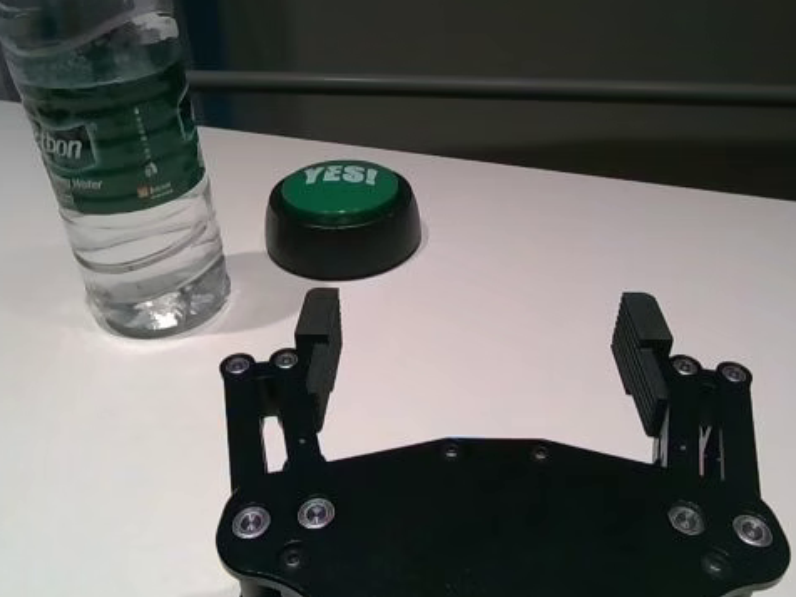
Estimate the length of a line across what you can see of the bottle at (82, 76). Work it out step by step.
Physical size ~ 5.9 cm
Opposite edges: (20, 93), (181, 50)
Size in the image = sqrt((181 - 20)**2 + (93 - 50)**2) = 167 px
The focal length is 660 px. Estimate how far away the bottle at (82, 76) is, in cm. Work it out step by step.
Depth = focal length * physical size / size in the image = 660 * 5.9 / 167 = 23.3 cm
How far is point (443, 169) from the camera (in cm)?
45.2
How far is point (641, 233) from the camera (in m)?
0.380
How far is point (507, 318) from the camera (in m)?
0.313
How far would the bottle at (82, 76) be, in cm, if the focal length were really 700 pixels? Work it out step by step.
Depth = focal length * physical size / size in the image = 700 * 5.9 / 167 = 24.7 cm
